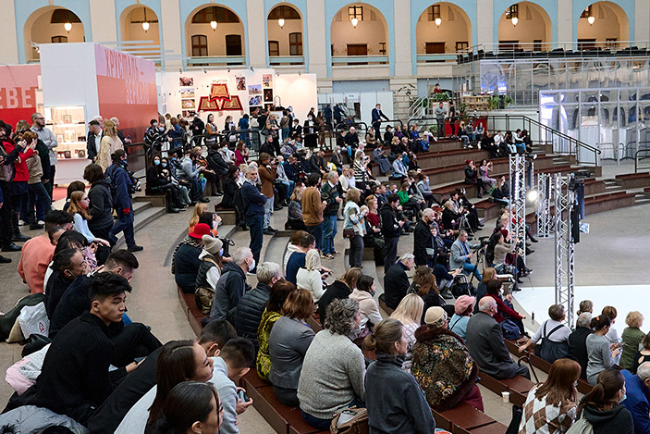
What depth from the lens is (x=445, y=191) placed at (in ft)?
69.4

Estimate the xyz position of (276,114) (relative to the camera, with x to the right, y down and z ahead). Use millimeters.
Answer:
(-1594, -3428, 26679)

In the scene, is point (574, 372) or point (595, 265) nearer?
point (574, 372)

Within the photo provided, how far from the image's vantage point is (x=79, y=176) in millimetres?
16390

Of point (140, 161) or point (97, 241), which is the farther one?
point (140, 161)

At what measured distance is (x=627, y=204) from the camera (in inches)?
924

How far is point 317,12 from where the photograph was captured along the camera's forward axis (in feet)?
122

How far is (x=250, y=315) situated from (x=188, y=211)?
8.64m

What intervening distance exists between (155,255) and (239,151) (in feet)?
24.1

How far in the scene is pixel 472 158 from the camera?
23.8 meters

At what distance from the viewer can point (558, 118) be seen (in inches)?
1091

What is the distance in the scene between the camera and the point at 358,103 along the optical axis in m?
33.8

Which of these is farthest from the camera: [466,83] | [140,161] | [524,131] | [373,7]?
[373,7]

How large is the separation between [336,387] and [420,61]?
34.9m

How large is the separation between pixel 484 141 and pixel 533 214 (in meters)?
6.08

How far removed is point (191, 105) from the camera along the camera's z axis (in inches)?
1059

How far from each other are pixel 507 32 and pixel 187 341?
144ft

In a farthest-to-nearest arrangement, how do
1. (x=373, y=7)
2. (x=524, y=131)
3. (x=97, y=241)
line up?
(x=373, y=7) → (x=524, y=131) → (x=97, y=241)

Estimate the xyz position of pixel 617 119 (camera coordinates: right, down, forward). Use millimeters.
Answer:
(10521, -3493, 27894)

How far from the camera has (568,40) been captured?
3887 centimetres

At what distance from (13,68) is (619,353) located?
1549cm

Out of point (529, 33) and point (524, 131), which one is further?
point (529, 33)

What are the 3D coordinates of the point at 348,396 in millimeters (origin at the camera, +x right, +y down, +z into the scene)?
(152, 1176, 5081)
